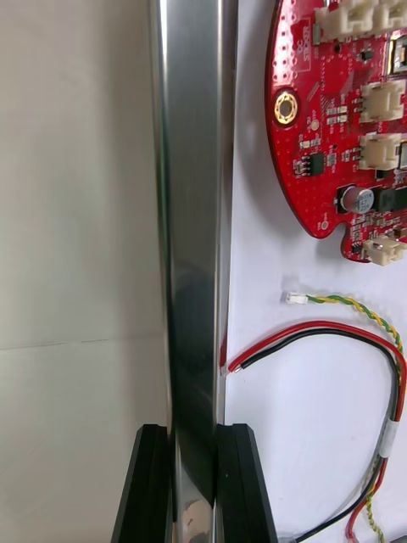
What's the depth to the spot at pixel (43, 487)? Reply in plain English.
The z-distance from the camera to the spot at pixel (43, 487) is 16.5 centimeters.

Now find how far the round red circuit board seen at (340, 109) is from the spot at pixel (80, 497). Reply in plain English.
The round red circuit board seen at (340, 109) lies at a distance from the spot at pixel (80, 497) of about 21.0 centimeters.

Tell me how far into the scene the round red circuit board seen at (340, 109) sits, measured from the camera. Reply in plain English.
The camera depth at the round red circuit board seen at (340, 109) is 10.8 centimeters.

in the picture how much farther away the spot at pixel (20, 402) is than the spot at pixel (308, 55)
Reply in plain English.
How much farther the spot at pixel (20, 402) is than the spot at pixel (308, 55) from the camera: 4.3 centimeters.

